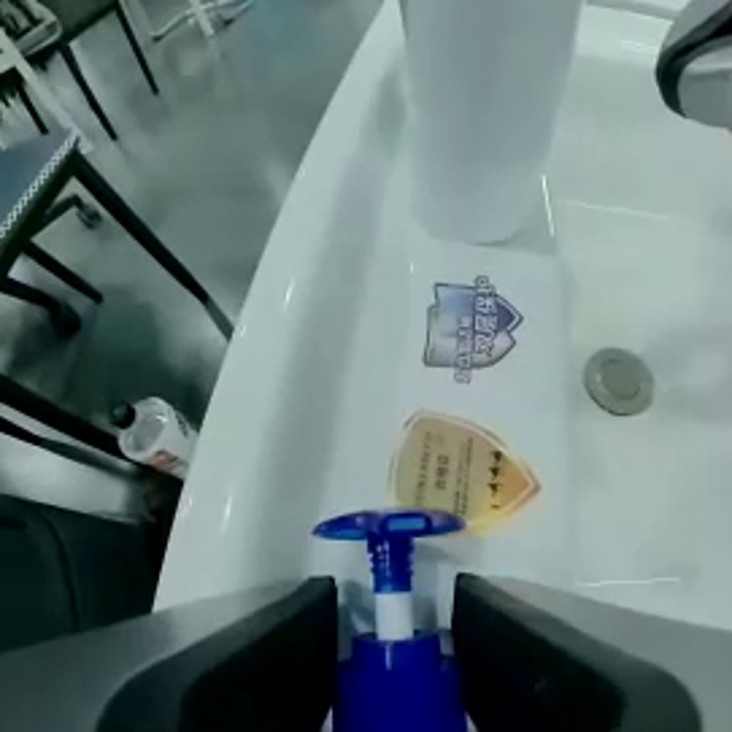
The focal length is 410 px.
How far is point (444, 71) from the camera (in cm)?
10.4
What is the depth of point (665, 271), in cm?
30.1
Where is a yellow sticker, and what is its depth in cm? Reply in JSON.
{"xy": [465, 471], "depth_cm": 12.8}
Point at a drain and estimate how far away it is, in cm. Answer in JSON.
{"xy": [619, 384], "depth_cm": 28.4}
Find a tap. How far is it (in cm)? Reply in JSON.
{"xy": [479, 71], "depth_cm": 10.1}
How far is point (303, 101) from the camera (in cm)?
119.0
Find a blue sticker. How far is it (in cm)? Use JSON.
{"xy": [471, 330], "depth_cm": 14.6}
